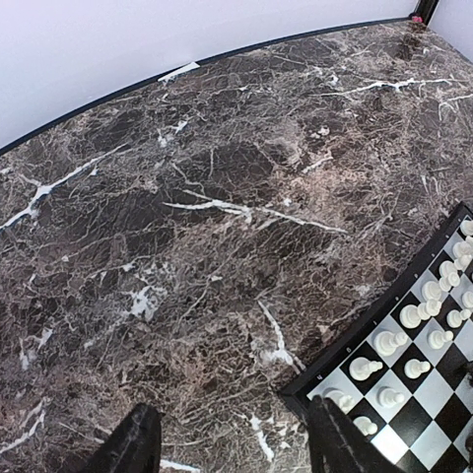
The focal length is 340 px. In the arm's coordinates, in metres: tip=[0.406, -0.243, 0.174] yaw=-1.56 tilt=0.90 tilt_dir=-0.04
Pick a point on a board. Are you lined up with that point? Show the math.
Board: pixel (423, 433)
Going straight down, the gripper lands at: (221, 406)
Offset right in the picture: about 0.162 m
Offset up in the picture: about -0.041 m
Picture right, in the arm's axes = (cos(yaw), sin(yaw)) = (cos(-1.56), sin(-1.56)) = (0.011, -1.000)
Picture up, in the arm's axes = (-sin(yaw), cos(yaw)) = (1.000, 0.011)
Move = offset right * picture right + offset up * picture up = 0.162 * (0.011, -1.000) + (-0.041) * (1.000, 0.011) = (-0.039, -0.162) m
Goal = tip + move = (0.406, -0.243) + (-0.039, -0.162) = (0.367, -0.405) m
Length of the move = sqrt((-0.039)^2 + (-0.162)^2) = 0.167 m
Lined up (within 0.02 m)? 0.167 >= 0.02, so no
